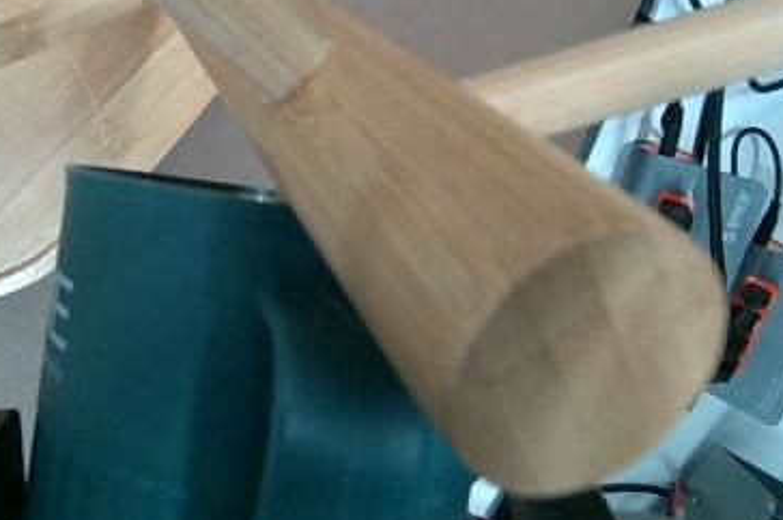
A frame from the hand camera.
* **end effector tip to the thick wooden post at (269, 31) distance:** 10.2 centimeters.
* **end effector tip to the cup at (239, 428) distance:** 6.7 centimeters.
